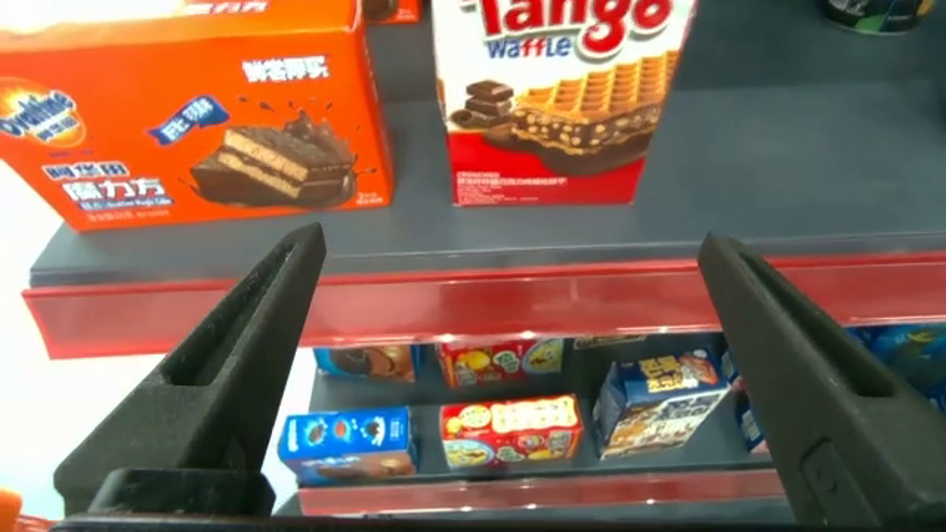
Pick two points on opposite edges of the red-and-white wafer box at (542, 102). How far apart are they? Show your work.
Actual span: about 9.3 cm
Edges: (441, 102), (664, 102)
Span in pixels = 664 - 441 = 223 px
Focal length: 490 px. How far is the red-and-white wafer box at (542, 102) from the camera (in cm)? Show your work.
Depth = focal length * actual span / span in pixels = 490 * 9.3 / 223 = 20.4 cm
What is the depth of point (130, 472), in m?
0.063
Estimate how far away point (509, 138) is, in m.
0.216
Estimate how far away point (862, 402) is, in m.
0.077
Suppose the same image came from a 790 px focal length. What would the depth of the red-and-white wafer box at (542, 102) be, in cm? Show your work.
Depth = focal length * actual span / span in pixels = 790 * 9.3 / 223 = 32.9 cm
